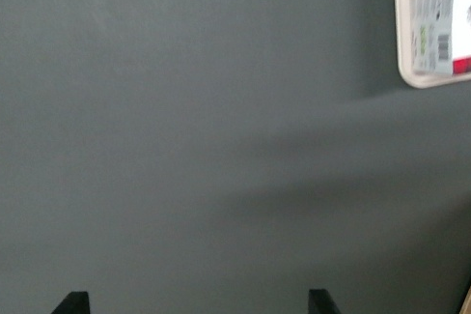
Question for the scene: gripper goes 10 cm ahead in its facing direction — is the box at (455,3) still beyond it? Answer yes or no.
yes
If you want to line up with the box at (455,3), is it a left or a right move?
right
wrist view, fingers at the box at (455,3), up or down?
up
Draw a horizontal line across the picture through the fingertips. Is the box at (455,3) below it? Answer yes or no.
no
